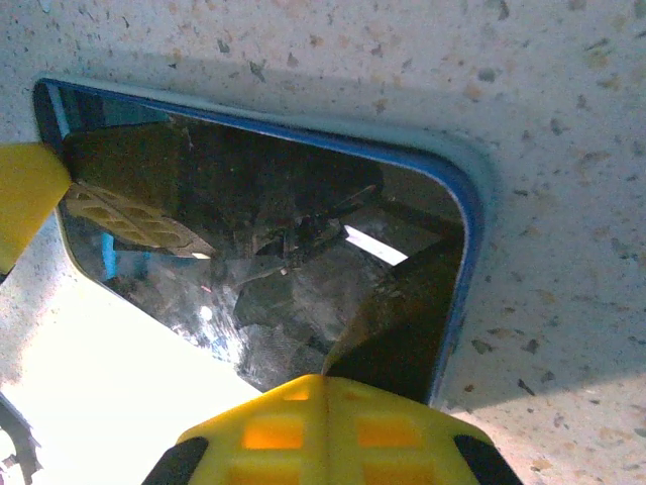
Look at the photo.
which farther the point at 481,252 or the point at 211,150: The point at 211,150.
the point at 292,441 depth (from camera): 72 mm.
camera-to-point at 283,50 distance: 86 mm.
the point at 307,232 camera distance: 94 mm.
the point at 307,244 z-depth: 95 mm.
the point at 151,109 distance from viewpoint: 107 mm.
